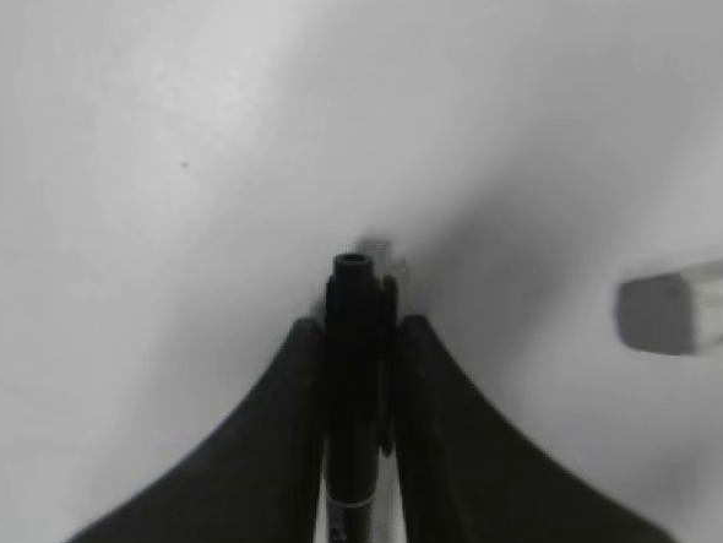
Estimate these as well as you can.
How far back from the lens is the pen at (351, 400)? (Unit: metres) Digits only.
0.116

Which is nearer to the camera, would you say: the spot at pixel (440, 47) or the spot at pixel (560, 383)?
spot at pixel (440, 47)

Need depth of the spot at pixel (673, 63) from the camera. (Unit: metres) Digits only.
0.120

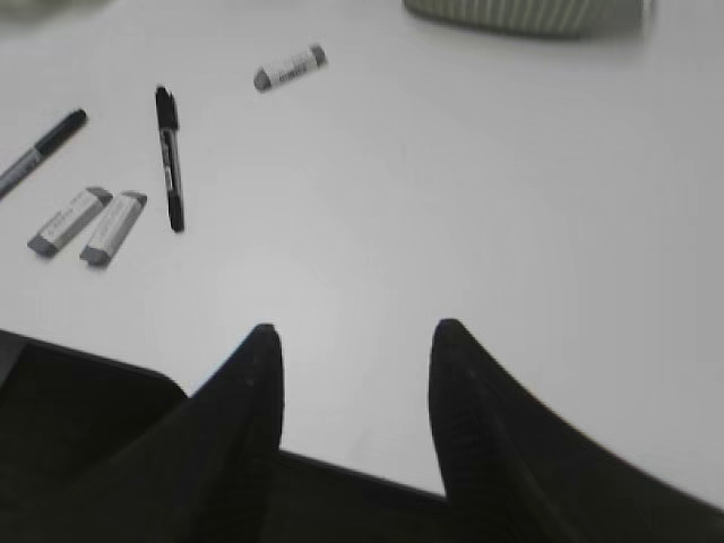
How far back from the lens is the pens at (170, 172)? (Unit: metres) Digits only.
0.411

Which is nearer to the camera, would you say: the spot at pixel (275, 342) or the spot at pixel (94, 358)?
spot at pixel (275, 342)

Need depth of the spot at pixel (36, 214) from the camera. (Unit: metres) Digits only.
0.405

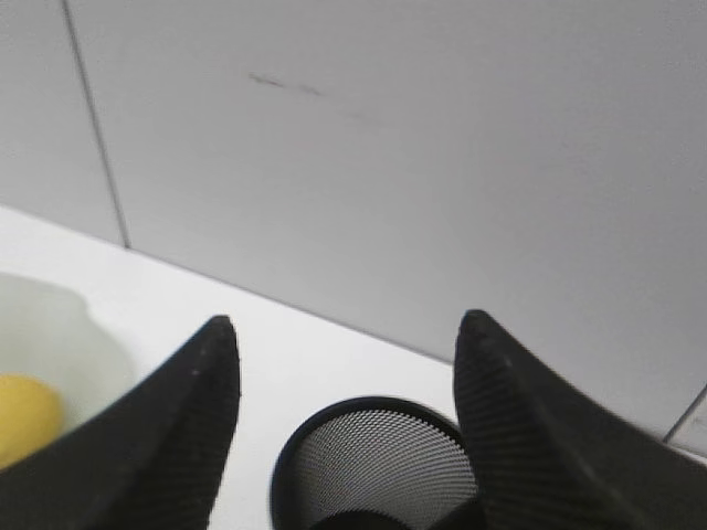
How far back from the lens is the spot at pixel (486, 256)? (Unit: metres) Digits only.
0.310

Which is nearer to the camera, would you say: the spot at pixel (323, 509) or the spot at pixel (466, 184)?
spot at pixel (323, 509)

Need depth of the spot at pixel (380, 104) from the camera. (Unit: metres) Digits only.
0.272

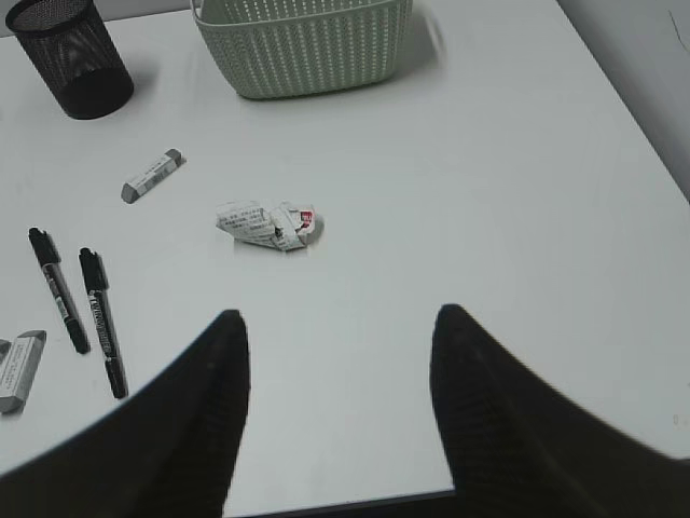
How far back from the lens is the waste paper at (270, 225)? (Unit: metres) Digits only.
0.401

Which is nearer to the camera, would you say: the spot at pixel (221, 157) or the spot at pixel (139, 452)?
spot at pixel (139, 452)

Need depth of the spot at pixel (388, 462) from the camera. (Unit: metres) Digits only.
0.316

